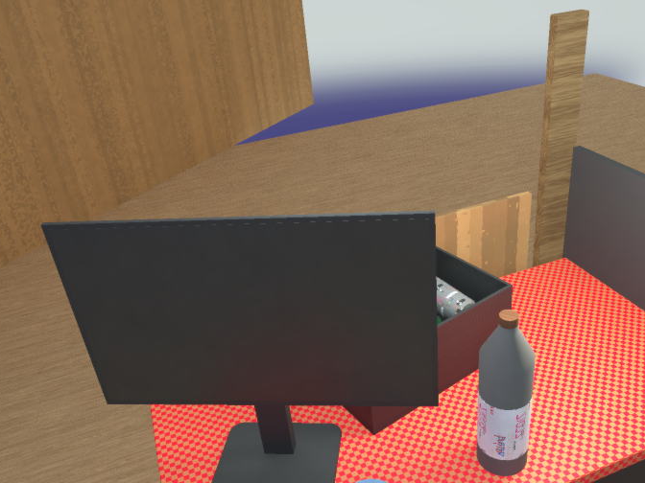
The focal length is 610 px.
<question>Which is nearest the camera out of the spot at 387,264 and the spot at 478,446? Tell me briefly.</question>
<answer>That's the spot at 387,264.</answer>
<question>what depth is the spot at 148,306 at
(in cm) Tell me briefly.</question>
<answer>Depth: 98.3 centimeters.</answer>
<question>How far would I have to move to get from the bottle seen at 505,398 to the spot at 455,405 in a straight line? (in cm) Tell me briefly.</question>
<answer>~25.6 centimeters</answer>
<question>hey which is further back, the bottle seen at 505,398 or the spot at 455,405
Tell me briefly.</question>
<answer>The more distant is the spot at 455,405.</answer>
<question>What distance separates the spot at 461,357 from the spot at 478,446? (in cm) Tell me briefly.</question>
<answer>It's about 21.2 centimeters.</answer>
